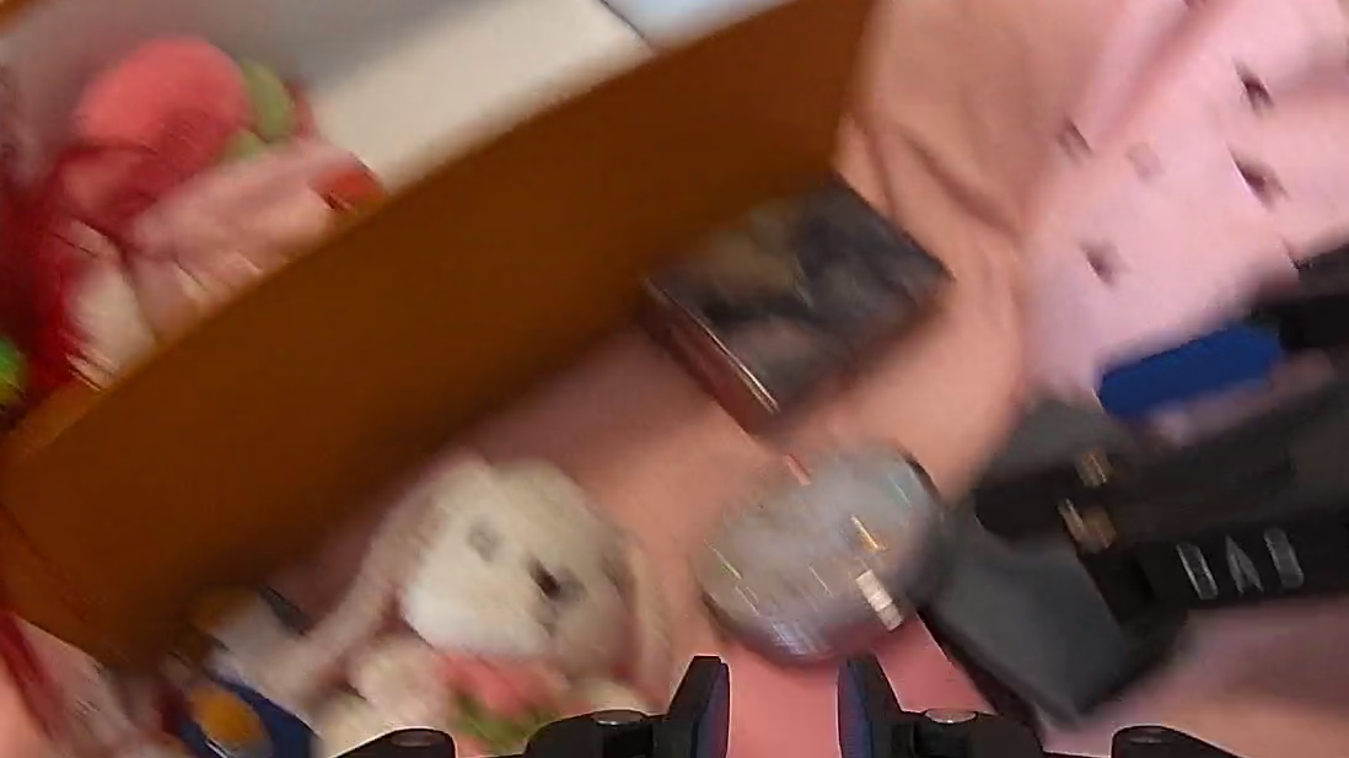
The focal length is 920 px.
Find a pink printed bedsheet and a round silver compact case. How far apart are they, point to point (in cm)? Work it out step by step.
Pink printed bedsheet: at (1219, 44), depth ≈ 26.5 cm
Round silver compact case: at (825, 550), depth ≈ 24.4 cm
Difference in the image plane ≈ 21.4 cm
Depth difference = 26.5 − 24.4 = 2.1 cm
Total distance = √(difference in the image plane² + depth difference²) = √(21.4² + 2.1²) = 21.5 cm
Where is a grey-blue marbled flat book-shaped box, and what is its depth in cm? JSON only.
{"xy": [800, 304], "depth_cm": 28.6}
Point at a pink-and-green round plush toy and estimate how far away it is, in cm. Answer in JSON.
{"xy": [173, 95], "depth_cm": 25.5}
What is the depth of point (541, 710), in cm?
19.6
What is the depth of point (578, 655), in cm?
21.3
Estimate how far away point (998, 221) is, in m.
0.32
